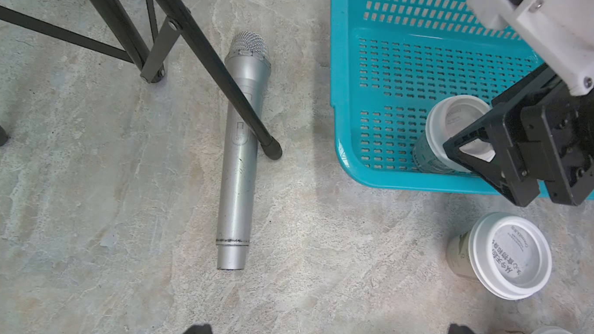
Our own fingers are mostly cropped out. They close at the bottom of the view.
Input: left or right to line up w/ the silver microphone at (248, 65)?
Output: left
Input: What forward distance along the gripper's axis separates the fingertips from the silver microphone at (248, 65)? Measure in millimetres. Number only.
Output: 251
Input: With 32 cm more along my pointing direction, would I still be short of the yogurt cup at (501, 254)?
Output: no
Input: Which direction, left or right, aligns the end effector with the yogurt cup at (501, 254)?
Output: right
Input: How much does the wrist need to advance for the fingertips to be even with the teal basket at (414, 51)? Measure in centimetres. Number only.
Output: 34.8
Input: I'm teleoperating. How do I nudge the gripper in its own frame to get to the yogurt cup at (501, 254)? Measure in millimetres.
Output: right: 152, then down: 95, then forward: 139
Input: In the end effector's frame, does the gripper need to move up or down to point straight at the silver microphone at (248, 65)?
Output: up
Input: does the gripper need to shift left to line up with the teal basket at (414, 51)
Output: no
